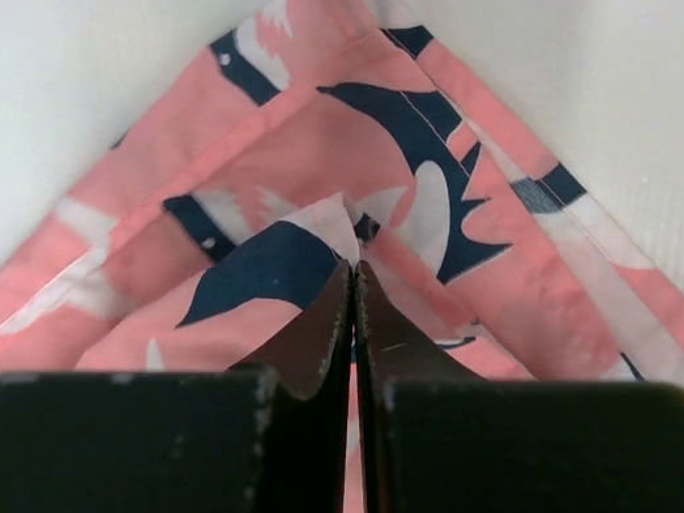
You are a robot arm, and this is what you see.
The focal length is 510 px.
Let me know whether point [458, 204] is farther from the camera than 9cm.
yes
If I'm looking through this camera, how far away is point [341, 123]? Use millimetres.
186mm from the camera.
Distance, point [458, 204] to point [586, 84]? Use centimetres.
Looks like 6.8cm.
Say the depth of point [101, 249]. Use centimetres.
Its depth is about 19.9cm.
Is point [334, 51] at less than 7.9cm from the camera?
no
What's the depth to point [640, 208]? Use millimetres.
Approximately 197mm.
